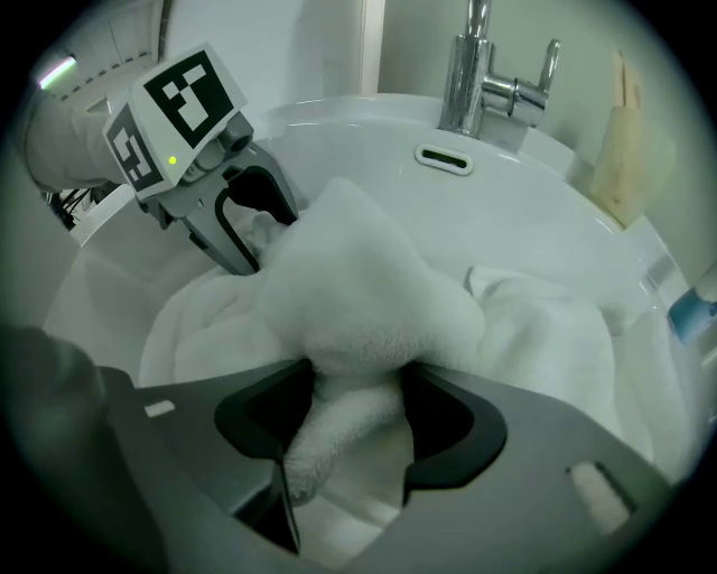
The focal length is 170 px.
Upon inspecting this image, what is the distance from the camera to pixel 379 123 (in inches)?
5.49

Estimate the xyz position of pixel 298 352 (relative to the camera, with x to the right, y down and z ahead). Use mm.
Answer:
(-33, 39, 84)

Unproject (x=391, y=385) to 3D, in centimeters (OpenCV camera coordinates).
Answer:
(1.7, 5.5, 7.8)

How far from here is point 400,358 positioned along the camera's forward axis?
0.249 ft

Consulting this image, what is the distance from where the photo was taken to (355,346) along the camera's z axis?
0.253ft

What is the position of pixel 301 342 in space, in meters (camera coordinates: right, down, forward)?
(-0.031, 0.034, 0.085)

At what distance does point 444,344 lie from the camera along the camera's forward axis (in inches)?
2.95

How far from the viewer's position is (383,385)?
0.08m

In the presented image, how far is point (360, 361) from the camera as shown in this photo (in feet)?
0.25

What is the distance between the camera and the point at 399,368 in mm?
79

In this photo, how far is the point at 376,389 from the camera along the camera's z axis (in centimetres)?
7.7

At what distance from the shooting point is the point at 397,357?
0.249ft
